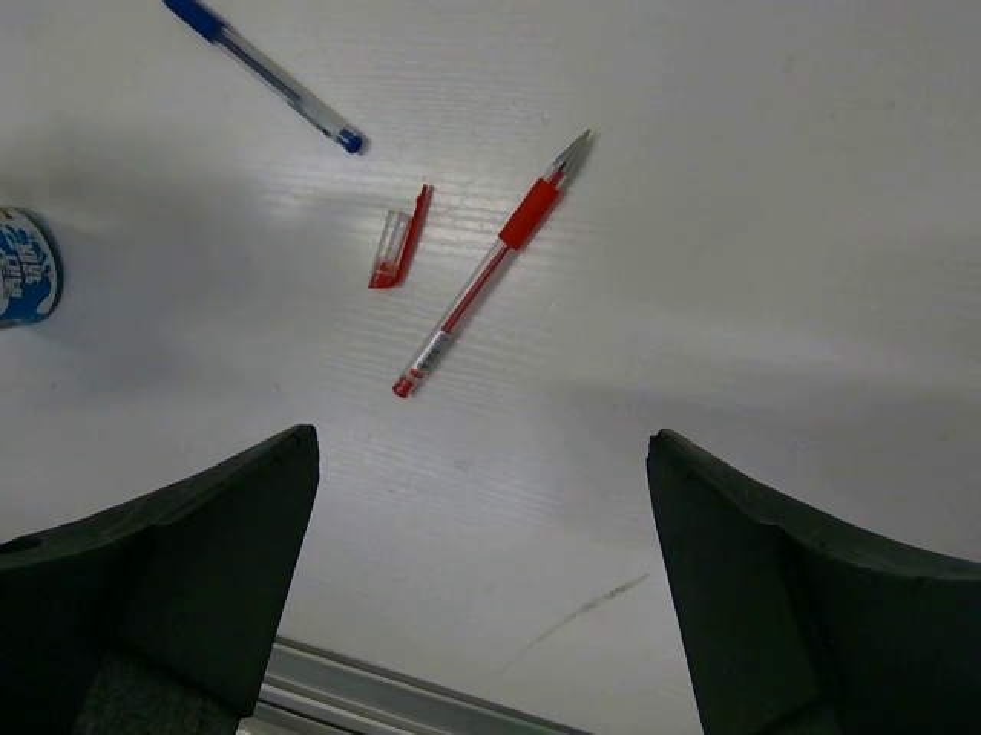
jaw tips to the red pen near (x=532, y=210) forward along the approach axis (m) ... 0.119
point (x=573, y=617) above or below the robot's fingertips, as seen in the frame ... below
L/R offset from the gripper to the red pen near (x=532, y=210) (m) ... right: 0.016
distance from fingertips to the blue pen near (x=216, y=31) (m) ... 0.236
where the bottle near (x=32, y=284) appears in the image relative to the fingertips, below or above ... above
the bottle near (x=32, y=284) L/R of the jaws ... left
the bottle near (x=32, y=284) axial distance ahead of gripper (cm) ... 14.2
